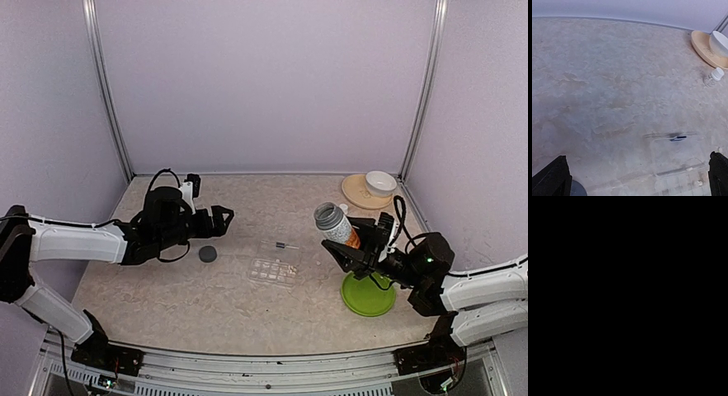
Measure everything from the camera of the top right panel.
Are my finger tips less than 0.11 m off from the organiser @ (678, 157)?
no
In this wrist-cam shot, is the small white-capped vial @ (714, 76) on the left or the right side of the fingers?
right
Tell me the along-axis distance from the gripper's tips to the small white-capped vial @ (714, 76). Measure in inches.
12.9
